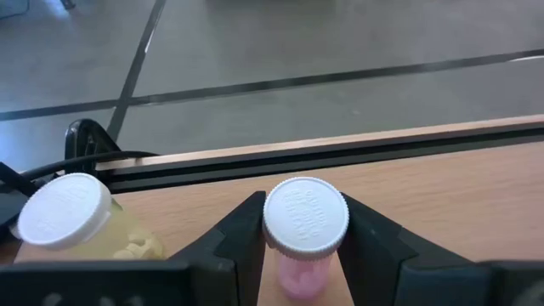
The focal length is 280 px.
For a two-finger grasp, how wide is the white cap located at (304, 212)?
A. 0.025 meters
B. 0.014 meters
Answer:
A.
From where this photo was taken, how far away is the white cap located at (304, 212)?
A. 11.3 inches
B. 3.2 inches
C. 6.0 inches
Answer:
B.
